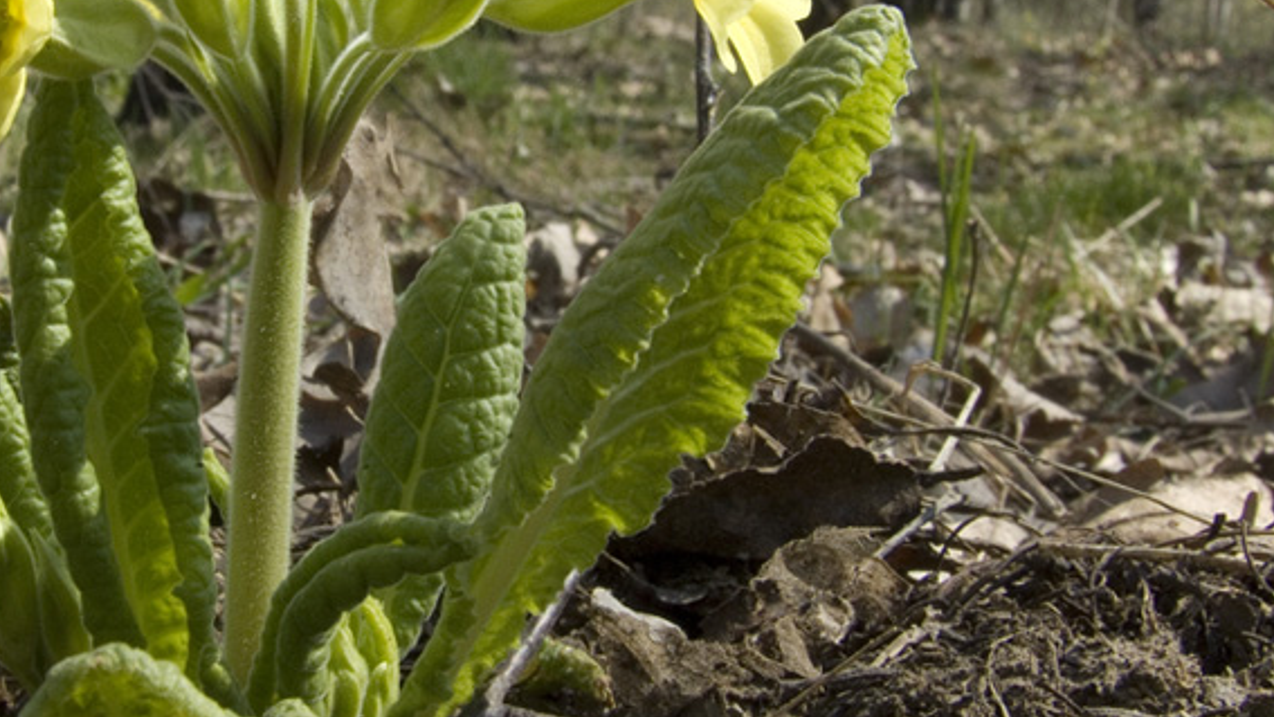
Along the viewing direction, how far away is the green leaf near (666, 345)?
Around 0.169 meters.
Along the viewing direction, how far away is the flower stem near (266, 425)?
Around 0.165 meters.
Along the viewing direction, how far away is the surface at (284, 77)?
Around 0.164 meters.
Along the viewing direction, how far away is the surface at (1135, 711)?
Around 0.173 meters.
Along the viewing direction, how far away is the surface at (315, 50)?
Around 0.166 meters.
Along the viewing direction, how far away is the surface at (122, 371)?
Around 0.167 meters.
